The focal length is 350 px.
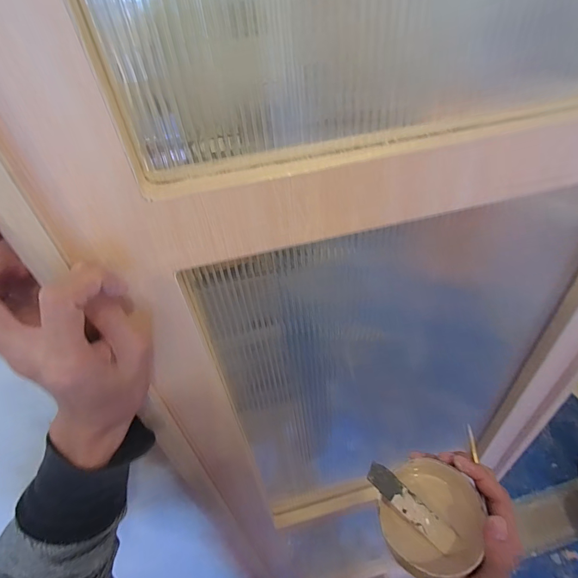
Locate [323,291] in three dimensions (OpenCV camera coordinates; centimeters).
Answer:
(15.3, 1.3, 154.1)

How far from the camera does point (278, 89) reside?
1.003 meters

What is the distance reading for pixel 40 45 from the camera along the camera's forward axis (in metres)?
0.164

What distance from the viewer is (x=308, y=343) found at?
160.7 centimetres

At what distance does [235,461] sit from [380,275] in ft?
3.465

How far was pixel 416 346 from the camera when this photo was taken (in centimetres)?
144.1

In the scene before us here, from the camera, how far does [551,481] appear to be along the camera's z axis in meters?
1.509

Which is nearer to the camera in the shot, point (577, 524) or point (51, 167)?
point (51, 167)

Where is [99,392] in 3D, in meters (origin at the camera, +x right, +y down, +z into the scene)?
(-0.116, 0.064, 0.214)

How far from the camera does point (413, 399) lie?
1451mm

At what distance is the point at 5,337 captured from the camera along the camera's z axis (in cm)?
18.1

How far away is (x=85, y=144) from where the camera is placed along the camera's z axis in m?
0.187

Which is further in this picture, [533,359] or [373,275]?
[373,275]

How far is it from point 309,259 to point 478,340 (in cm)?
68.9

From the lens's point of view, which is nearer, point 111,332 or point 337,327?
point 111,332

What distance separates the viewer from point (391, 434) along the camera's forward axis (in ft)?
4.902

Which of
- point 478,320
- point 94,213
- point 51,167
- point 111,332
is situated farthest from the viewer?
point 478,320

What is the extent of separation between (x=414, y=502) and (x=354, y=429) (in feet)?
4.384

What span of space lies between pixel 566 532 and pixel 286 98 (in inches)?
76.43

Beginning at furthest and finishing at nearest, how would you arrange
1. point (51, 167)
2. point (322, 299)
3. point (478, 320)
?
point (322, 299) > point (478, 320) > point (51, 167)

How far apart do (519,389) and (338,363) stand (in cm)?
111.5

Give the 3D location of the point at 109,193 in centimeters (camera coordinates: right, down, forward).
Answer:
(-10.3, -5.5, 19.9)

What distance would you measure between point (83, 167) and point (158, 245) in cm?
5.8
